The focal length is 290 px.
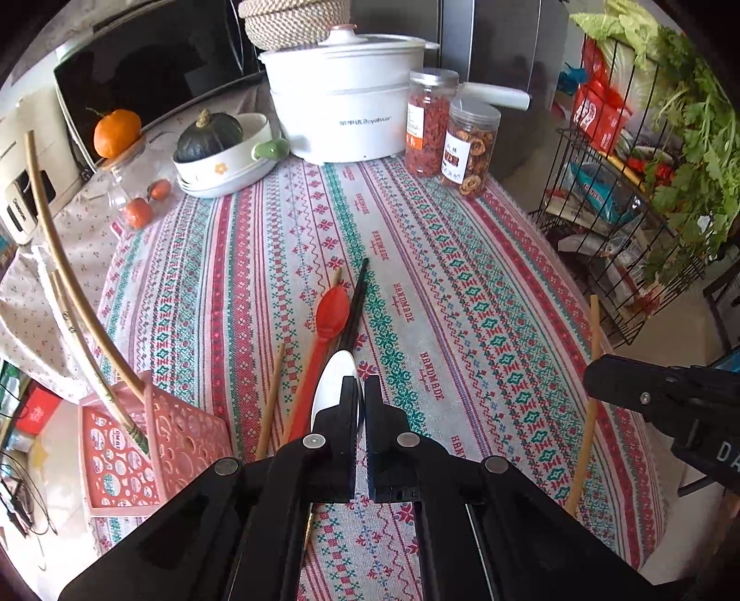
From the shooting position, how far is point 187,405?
15.5 cm

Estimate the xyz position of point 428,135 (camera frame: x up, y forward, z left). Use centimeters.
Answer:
(22.0, 29.7, -8.4)

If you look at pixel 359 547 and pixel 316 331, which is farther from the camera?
pixel 316 331

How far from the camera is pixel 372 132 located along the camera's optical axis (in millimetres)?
318

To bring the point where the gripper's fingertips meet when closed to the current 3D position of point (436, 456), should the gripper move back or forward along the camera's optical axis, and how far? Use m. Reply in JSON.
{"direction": "back", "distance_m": 0.060}

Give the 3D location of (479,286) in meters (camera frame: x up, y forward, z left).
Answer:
(0.025, 0.258, -0.115)

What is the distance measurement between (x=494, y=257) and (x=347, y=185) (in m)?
0.207

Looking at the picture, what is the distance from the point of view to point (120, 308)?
26.6 centimetres

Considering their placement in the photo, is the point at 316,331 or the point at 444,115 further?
the point at 444,115

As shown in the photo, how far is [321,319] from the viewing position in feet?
0.781

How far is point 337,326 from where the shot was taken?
0.234 metres

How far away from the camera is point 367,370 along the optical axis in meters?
0.224

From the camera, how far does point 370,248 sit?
290 mm

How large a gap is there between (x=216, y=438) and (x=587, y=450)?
0.298 m

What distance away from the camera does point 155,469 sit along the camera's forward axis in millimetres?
95

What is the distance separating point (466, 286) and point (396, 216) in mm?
119

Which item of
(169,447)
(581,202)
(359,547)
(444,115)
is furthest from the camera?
(581,202)

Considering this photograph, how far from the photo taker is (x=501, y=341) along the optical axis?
0.227m

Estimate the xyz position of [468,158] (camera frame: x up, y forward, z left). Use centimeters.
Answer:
(17.7, 27.5, -12.2)

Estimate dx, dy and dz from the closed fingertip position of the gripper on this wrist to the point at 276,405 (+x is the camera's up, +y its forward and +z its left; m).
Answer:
(-0.040, 0.081, 0.068)

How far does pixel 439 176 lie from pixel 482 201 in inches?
2.62

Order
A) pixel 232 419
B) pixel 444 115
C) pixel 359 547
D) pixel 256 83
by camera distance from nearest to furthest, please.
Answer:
pixel 359 547, pixel 232 419, pixel 444 115, pixel 256 83

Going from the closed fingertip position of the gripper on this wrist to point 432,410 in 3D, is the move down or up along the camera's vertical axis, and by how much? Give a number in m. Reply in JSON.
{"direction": "down", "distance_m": 0.040}

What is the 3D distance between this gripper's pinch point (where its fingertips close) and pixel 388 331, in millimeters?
114

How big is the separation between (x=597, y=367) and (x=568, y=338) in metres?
0.143

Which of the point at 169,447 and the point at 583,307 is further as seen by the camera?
the point at 583,307

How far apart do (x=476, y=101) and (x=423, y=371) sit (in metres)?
0.306
